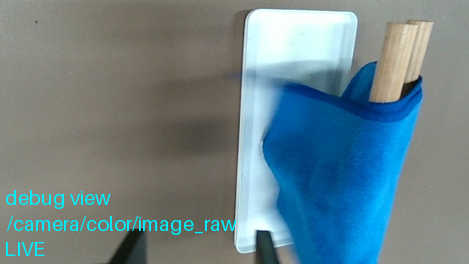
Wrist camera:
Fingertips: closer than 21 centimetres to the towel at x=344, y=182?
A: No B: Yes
B
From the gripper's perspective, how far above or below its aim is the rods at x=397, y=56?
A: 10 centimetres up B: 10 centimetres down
A
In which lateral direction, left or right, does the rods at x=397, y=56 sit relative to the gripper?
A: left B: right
B
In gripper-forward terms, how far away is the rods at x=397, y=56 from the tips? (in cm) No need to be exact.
3 centimetres.
